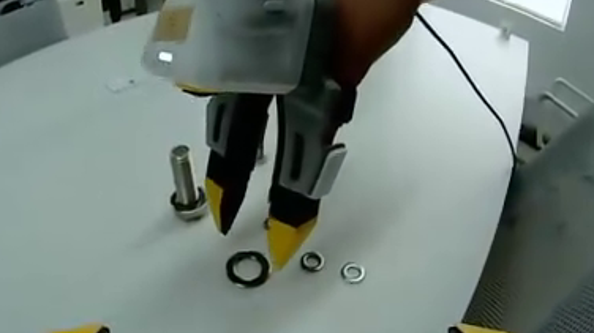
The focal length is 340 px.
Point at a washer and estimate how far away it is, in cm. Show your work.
Location: (239, 258)
Endpoints: (226, 269), (269, 269)
Apparent size = 269 - 226 = 43 px
Actual size ≈ 3.4 cm
Distance from the camera = focal length · actual size / apparent size = 340 · 3.4 / 43 = 26.9 cm
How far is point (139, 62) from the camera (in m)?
0.624
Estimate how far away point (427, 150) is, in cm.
40.6
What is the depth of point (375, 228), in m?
0.300
